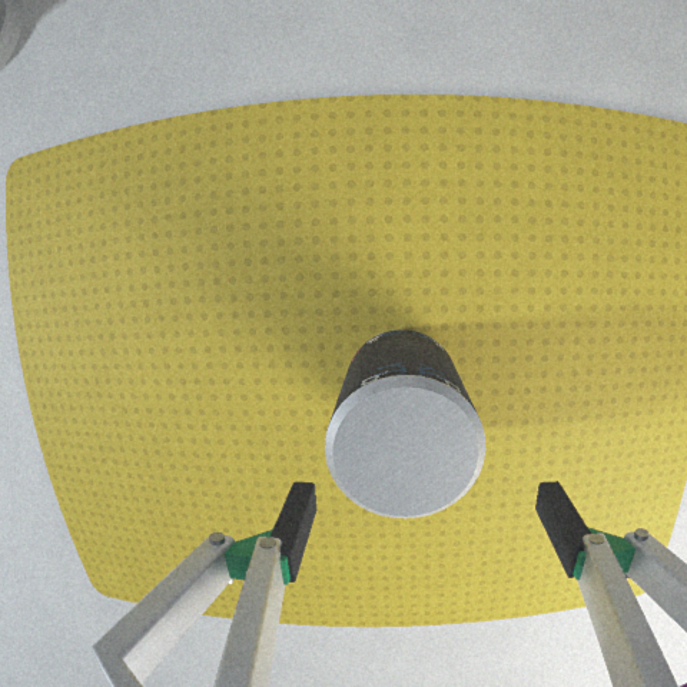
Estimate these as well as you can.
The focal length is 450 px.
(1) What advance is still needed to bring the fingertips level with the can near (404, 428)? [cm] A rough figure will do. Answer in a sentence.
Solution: Depth-wise, along the approach, the can near (404, 428) lies in front of the fingers by 5 centimetres.
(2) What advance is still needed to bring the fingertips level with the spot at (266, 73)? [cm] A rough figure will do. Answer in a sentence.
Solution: Depth-wise, along the approach, the spot at (266, 73) lies in front of the fingers by 16 centimetres.
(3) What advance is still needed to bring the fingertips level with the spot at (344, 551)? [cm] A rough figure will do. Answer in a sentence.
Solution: Depth-wise, along the approach, the spot at (344, 551) lies in front of the fingers by 16 centimetres.
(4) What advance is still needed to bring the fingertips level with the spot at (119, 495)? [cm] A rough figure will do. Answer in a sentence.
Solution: Depth-wise, along the approach, the spot at (119, 495) lies in front of the fingers by 16 centimetres.
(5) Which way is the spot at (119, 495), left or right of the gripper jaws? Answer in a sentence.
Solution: Relative to the gripper, the spot at (119, 495) is on the left.
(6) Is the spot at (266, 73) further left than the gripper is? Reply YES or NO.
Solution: YES.
